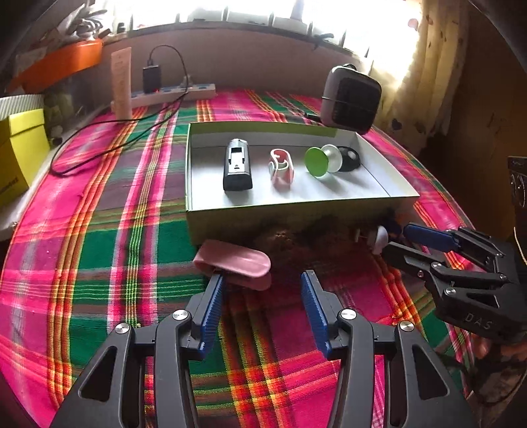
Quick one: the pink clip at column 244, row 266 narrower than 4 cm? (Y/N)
Y
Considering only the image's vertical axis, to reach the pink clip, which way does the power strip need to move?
down
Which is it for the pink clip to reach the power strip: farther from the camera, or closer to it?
farther
